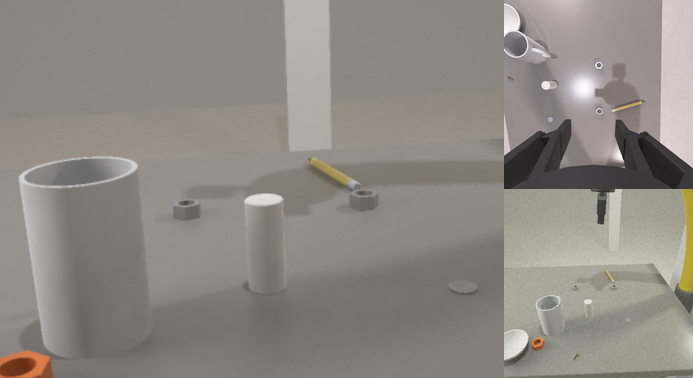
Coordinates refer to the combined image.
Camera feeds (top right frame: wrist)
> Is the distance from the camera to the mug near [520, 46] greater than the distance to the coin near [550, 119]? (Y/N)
N.
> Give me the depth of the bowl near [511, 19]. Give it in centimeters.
38.6cm.
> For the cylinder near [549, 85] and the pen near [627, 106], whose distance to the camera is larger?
The pen.
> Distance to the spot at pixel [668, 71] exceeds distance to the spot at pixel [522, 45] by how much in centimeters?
67.8cm.
